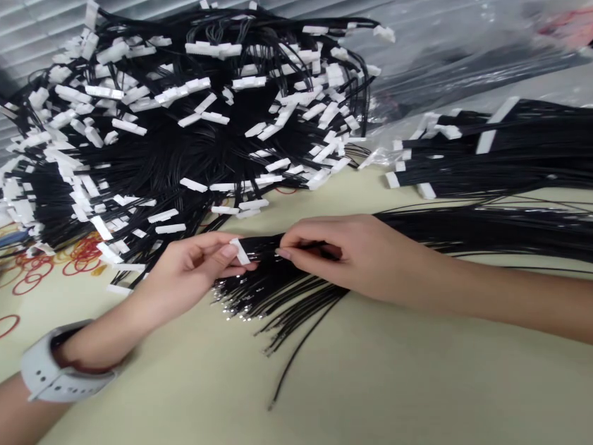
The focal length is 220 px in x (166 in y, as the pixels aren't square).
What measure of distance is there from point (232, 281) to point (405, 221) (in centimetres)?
18.6

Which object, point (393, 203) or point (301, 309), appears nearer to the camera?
point (301, 309)

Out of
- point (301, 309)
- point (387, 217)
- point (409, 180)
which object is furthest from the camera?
point (409, 180)

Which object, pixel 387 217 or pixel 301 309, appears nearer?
pixel 301 309

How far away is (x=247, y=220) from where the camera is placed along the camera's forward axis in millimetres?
276

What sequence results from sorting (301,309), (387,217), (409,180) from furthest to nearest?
(409,180) → (387,217) → (301,309)

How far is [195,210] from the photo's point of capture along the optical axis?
24.8cm

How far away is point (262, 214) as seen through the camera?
285 mm

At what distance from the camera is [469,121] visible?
12.53 inches

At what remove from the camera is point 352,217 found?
6.77 inches

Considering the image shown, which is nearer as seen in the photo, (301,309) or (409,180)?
(301,309)

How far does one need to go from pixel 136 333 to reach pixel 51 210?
31.6 centimetres

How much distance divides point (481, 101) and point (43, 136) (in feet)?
1.725

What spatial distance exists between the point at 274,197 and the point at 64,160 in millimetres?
243

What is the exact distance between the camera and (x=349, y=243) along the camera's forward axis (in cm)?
15.5

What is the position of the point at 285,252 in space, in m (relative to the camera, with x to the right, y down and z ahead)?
(-0.010, 0.032, 0.187)

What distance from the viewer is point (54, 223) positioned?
0.255 meters

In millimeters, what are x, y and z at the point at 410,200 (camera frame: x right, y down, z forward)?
(117, -32, 288)

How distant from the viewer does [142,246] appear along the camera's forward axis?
21.1 cm

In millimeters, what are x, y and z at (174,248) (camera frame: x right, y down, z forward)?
(-97, 28, 161)

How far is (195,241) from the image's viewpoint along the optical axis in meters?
0.171

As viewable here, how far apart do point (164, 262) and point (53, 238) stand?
290mm

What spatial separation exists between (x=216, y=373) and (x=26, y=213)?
36.9 centimetres
